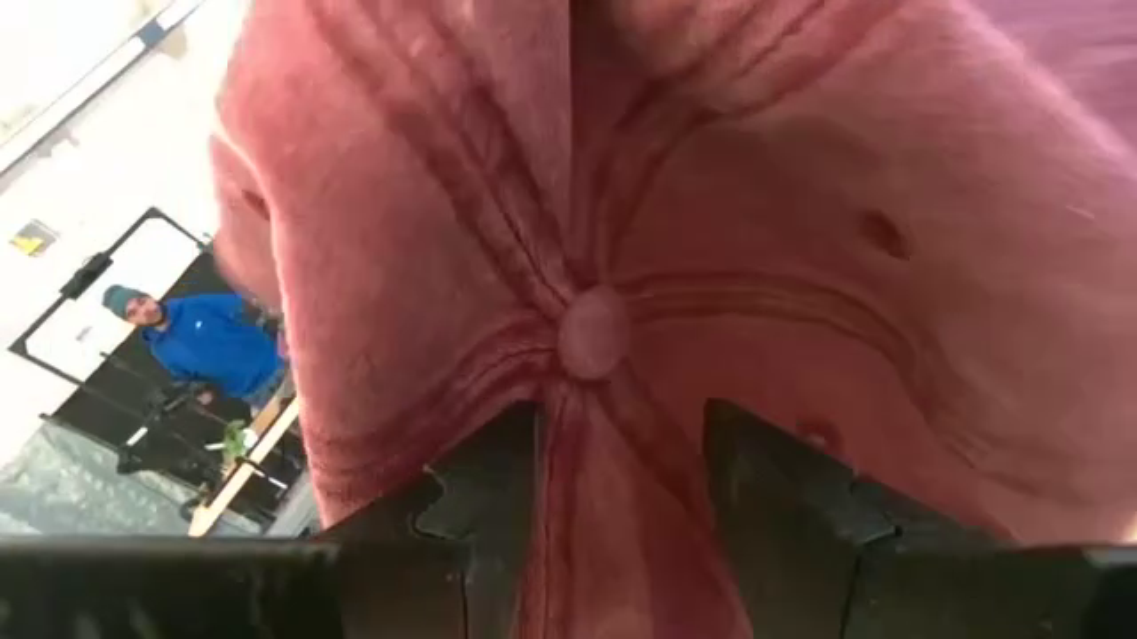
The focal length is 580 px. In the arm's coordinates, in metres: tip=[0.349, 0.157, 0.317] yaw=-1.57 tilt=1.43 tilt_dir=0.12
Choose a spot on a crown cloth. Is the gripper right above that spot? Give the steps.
Crown cloth: at (604, 444)
Where the gripper would land: (626, 425)
Offset right in the image ≈ -0.004 m
Offset up in the image ≈ -0.004 m
Image right, in the arm's axes = (cos(yaw), sin(yaw)) = (cos(-1.57), sin(-1.57)) = (0.001, -1.000)
Image up, in the arm's axes = (-sin(yaw), cos(yaw)) = (1.000, 0.001)
Move = offset right × image right + offset up × image up = -0.004 × (0.001, -1.000) + (-0.004) × (1.000, 0.001) = (-0.004, 0.004) m
Target = tip + move = (0.349, 0.157) + (-0.004, 0.004) = (0.345, 0.161) m
Distance to move = √((-0.004)² + 0.004²) = 0.006 m
Lined up (within 0.02 m)? 0.006 < 0.02, so yes
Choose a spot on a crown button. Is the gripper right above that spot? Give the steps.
Crown button: at (592, 332)
Where the gripper would land: (626, 425)
Offset right in the image ≈ 0.006 m (as if seen from straight overhead; perspective puts the point's pixel left of the landing spot)
Offset up in the image ≈ 0.006 m
Image right, in the arm's axes = (cos(yaw), sin(yaw)) = (cos(-1.57), sin(-1.57)) = (0.001, -1.000)
Image up, in the arm's axes = (-sin(yaw), cos(yaw)) = (1.000, 0.001)
Move = offset right × image right + offset up × image up = 0.006 × (0.001, -1.000) + 0.006 × (1.000, 0.001) = (0.006, -0.006) m
Target = tip + move = (0.349, 0.157) + (0.006, -0.006) = (0.355, 0.151) m
Distance to move = √(0.006² + (-0.006)²) = 0.008 m
Lined up (within 0.02 m)? 0.008 < 0.02, so yes
